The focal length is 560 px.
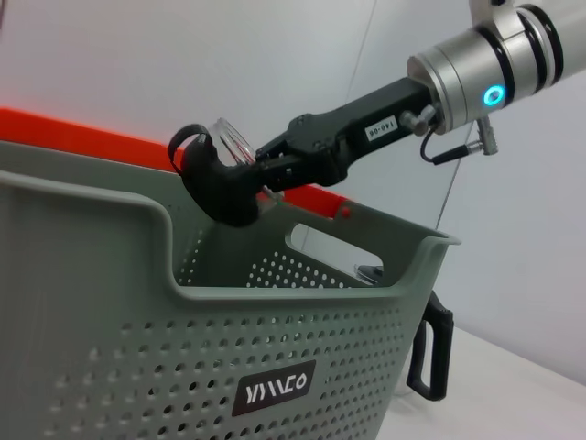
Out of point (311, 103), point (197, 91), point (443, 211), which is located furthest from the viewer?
point (443, 211)

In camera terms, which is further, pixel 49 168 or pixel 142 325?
pixel 49 168

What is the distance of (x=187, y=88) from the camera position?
1.650 ft

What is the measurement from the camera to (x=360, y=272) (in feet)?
1.948

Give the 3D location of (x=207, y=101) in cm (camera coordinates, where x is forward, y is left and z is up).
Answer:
(52.4, 7.5, 11.4)

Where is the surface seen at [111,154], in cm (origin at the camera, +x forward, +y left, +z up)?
(45.8, 14.4, 5.6)

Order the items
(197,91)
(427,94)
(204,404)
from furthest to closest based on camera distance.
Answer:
(197,91), (427,94), (204,404)

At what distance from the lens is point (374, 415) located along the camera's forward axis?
0.403 metres

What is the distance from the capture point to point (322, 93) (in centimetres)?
64.1

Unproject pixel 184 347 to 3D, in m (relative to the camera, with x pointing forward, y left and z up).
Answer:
(0.243, 0.045, -0.054)

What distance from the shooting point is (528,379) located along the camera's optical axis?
79.2 centimetres

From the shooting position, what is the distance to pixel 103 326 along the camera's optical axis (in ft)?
0.701

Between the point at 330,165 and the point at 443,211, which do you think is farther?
the point at 443,211

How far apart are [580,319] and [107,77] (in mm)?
776

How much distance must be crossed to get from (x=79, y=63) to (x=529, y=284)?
768 mm

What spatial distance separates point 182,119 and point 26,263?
340mm

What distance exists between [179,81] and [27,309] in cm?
33.9

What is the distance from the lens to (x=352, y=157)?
397 millimetres

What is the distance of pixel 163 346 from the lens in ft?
0.772

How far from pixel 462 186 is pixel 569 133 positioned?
0.183 meters

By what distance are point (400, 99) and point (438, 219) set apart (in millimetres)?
641

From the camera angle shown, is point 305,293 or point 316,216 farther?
point 316,216

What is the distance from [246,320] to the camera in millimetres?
262
